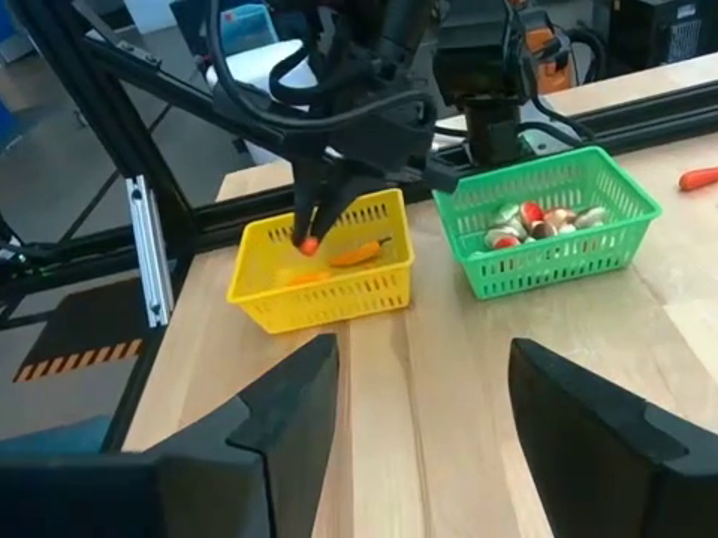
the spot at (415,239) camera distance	48 centimetres.
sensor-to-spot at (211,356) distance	43 centimetres.
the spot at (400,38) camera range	30 centimetres.
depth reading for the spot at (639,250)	39 centimetres.
